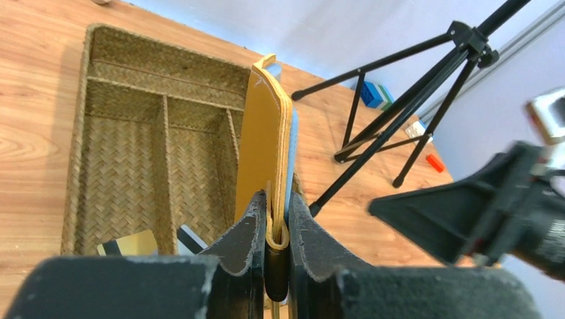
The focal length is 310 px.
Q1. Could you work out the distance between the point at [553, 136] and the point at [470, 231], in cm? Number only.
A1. 10.1

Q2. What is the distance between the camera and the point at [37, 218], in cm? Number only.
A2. 28.7

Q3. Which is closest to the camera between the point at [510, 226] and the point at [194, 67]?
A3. point at [510, 226]

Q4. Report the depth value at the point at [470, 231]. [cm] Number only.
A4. 21.8

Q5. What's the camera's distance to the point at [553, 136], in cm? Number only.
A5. 23.3

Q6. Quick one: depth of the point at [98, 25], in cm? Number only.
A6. 38.3

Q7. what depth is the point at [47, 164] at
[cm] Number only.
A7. 31.8

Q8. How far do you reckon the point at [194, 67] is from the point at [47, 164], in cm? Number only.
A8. 24.3

